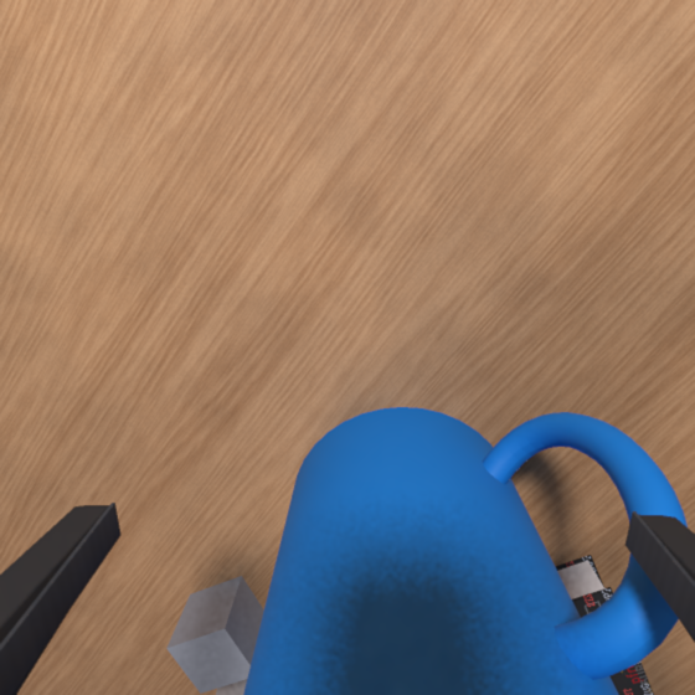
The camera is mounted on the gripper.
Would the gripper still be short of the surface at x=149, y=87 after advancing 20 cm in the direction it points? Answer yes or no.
no

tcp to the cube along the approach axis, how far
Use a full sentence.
The cube lies ahead of the gripper tips, along the gripper axis, by 6.4 cm.

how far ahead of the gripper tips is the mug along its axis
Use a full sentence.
The gripper's remaining advance to be level with the mug is 1.2 cm.

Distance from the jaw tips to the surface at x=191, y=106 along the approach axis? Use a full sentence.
The along-axis distance from the fingertips to the surface at x=191, y=106 works out to 9.2 cm.

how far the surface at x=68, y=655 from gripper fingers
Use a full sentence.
Measured from the fingertips, the surface at x=68, y=655 is 22.4 cm away.

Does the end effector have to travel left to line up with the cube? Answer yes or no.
yes

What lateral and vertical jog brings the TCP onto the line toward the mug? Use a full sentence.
Lining up the fingers on the mug means moving them 1.7 cm to the right and 2.0 cm down.

